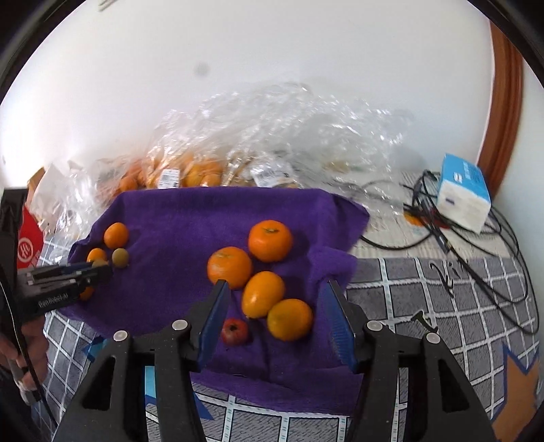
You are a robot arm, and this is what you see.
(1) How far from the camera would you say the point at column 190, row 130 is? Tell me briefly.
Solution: Estimated at 312 millimetres.
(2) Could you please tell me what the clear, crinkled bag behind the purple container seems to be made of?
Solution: It seems to be made of thin, transparent plastic.
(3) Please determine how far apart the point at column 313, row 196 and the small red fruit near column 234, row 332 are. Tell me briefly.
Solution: Close to 162 millimetres.
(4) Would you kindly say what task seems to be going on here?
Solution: Picking up or sorting fruit
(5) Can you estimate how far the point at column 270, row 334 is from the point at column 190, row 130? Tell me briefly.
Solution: Somewhere around 335 millimetres.
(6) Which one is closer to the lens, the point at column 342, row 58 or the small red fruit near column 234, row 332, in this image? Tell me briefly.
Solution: Looks like the small red fruit near column 234, row 332.
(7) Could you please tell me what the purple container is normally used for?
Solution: It is normally used for holding or storing things.
